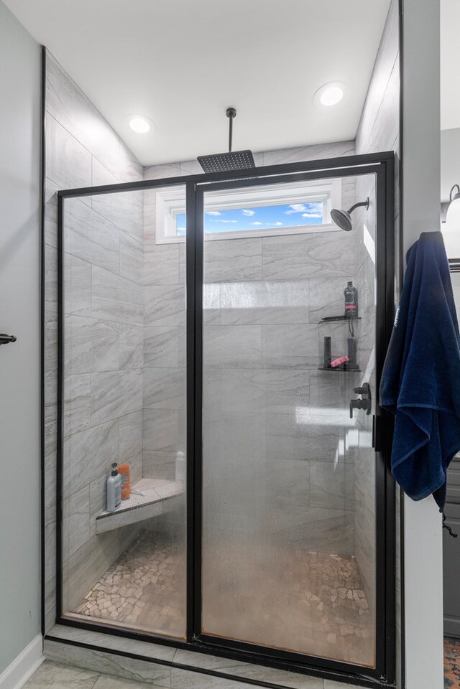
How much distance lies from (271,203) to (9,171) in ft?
3.37

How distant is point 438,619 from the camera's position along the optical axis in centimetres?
114

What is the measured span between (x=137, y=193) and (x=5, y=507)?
1393 mm

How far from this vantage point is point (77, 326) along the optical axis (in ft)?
5.24

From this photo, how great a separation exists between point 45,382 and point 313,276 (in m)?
1.22

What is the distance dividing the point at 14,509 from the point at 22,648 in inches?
22.4

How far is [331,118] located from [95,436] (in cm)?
211

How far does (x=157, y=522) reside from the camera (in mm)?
1459

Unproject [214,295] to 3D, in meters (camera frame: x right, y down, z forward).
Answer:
(-0.06, -0.20, 1.42)

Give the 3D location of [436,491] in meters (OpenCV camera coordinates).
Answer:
(0.67, 0.48, 1.10)

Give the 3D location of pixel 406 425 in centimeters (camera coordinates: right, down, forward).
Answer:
(57, 27, 111)

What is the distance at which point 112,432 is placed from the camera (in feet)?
5.35

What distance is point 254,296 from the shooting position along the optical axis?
4.55 ft

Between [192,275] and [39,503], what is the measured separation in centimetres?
117

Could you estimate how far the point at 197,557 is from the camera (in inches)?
55.2

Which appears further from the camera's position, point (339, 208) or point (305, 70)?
point (305, 70)

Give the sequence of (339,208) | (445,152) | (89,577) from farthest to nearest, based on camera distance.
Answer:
(445,152) → (89,577) → (339,208)

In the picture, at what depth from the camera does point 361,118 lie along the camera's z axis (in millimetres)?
1870

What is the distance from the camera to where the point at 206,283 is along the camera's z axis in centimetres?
142

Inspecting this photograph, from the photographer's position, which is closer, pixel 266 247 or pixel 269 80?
pixel 266 247

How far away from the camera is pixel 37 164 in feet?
4.80

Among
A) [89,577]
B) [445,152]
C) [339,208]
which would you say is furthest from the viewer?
[445,152]

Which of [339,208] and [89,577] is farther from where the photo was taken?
[89,577]
